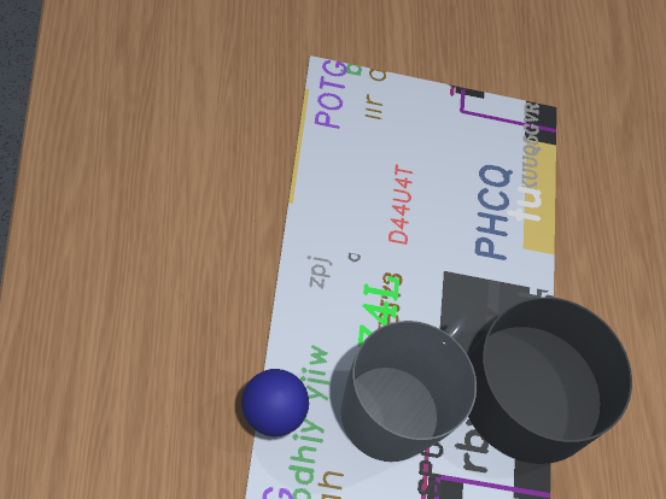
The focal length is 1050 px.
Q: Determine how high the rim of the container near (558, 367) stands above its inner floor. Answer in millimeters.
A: 50
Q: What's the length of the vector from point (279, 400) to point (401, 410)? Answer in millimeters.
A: 104
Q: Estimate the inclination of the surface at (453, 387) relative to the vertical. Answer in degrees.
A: 6
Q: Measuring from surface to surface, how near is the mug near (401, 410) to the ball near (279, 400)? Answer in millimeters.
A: 25
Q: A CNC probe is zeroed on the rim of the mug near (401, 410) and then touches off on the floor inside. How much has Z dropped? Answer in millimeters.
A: 67
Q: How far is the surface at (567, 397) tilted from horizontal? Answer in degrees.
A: 0
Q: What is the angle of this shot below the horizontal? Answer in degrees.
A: 59
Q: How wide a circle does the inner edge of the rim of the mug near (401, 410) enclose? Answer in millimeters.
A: 83
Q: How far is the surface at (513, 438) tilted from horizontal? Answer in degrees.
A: 89
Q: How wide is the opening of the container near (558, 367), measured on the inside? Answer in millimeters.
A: 108
